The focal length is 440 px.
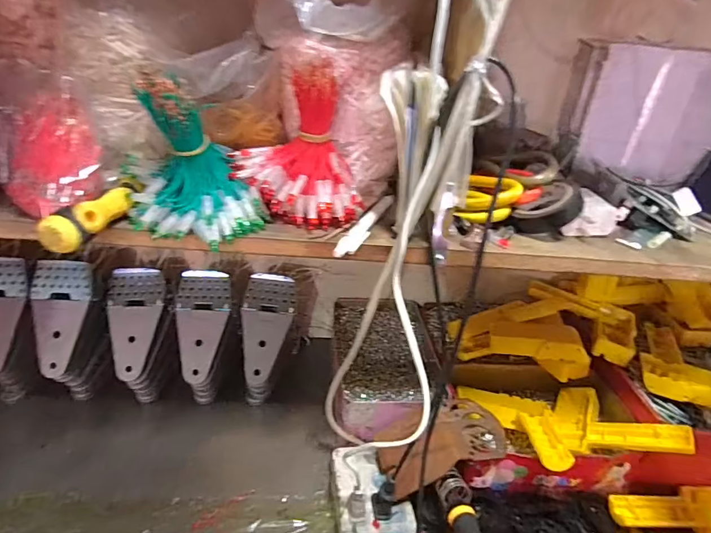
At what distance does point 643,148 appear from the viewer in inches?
20.41

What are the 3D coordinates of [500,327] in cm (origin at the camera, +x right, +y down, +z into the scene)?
(19.4, 8.2, 58.7)

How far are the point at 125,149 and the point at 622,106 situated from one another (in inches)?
20.63

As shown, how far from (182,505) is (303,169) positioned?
14.82 inches

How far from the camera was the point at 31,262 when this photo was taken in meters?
0.540

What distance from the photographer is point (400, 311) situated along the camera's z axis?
1.173 ft

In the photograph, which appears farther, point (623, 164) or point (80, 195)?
point (623, 164)

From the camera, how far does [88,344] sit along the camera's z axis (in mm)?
562

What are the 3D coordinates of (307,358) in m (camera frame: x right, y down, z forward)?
(-0.077, 0.147, 0.706)

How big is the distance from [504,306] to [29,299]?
0.614 m

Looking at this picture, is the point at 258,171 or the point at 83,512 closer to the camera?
the point at 258,171

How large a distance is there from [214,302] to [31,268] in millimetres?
220

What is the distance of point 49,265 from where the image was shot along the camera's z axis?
21.11 inches

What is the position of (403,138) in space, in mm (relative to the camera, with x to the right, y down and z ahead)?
(36, -95, 327)

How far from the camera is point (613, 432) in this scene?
0.499 m

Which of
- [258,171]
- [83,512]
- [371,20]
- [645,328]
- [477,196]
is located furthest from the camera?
[645,328]

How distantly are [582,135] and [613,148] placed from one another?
0.142ft

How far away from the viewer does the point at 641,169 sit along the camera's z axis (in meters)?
0.526

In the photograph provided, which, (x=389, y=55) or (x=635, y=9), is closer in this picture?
(x=389, y=55)

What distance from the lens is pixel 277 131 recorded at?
1.324 feet

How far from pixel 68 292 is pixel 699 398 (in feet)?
2.472

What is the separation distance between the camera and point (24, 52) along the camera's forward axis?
0.374 meters

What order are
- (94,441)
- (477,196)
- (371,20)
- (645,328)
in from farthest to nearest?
1. (645,328)
2. (94,441)
3. (477,196)
4. (371,20)
